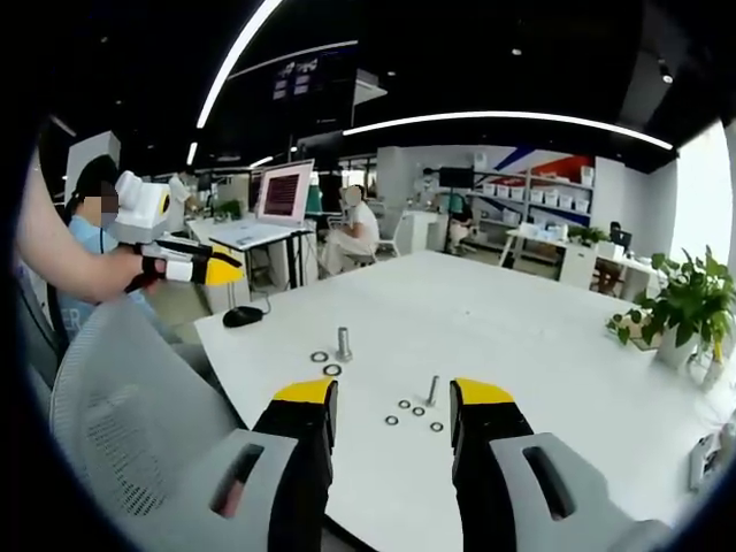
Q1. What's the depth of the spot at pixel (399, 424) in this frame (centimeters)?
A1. The depth is 29.5 centimeters.

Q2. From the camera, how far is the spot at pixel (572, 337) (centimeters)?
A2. Roughly 49.3 centimeters from the viewpoint.

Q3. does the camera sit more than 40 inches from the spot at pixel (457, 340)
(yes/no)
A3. No.

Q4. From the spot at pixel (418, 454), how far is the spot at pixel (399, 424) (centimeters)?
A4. Close to 5.7 centimeters.

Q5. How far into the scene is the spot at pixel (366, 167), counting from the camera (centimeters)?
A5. Close to 637.9 centimeters.

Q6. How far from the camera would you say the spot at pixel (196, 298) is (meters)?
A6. That's 1.970 meters.

